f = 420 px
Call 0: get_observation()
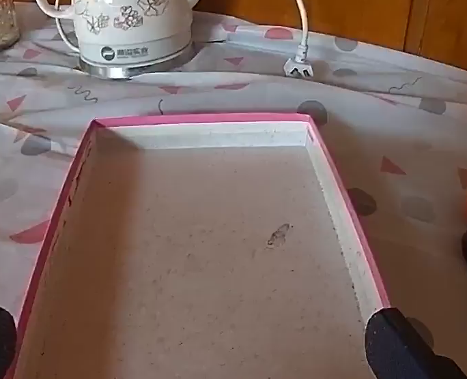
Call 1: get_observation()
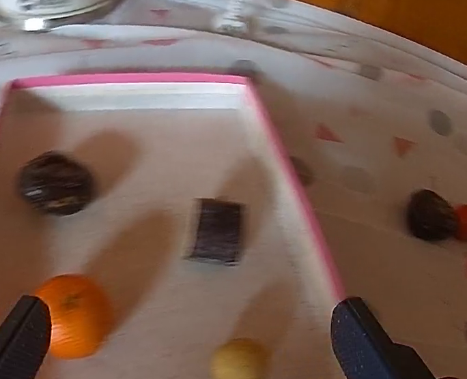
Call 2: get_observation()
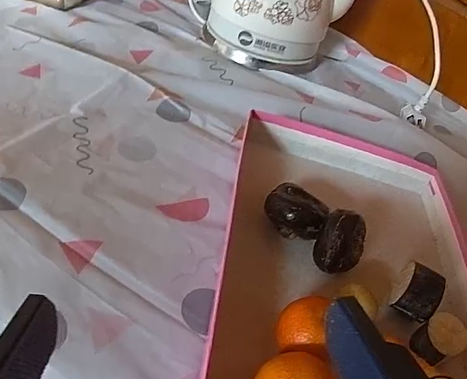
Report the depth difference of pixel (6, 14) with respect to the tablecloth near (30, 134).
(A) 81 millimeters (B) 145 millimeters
(B) 145 millimeters
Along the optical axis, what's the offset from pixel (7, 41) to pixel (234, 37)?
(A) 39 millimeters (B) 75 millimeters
(B) 75 millimeters
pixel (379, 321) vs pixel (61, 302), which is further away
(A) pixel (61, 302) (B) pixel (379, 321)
(B) pixel (379, 321)
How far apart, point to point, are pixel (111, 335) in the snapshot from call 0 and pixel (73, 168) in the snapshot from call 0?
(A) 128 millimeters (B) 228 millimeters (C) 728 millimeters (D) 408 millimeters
(A) 128 millimeters
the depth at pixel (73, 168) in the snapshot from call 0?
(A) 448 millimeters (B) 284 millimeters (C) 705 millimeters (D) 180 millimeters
(B) 284 millimeters
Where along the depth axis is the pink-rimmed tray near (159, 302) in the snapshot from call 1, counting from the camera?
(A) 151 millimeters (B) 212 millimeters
(B) 212 millimeters
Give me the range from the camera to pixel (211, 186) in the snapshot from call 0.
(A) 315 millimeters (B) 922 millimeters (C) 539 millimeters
(A) 315 millimeters
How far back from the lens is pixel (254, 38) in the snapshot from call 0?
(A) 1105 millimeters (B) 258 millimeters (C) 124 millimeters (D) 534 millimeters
(D) 534 millimeters
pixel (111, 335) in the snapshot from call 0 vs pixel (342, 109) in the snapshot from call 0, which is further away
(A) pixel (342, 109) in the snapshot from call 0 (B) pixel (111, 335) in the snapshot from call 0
(A) pixel (342, 109) in the snapshot from call 0
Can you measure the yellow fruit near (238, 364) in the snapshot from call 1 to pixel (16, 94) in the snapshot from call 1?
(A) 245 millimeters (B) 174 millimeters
(A) 245 millimeters
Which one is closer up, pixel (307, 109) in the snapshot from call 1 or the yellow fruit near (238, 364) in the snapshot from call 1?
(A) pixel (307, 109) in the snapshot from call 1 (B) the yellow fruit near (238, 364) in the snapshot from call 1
(B) the yellow fruit near (238, 364) in the snapshot from call 1
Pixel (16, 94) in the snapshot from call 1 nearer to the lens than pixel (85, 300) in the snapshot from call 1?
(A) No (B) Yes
(A) No
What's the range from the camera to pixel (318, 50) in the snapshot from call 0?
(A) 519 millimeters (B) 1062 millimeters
(A) 519 millimeters
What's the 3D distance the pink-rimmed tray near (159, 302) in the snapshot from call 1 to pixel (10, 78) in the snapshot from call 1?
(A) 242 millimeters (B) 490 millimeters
(A) 242 millimeters
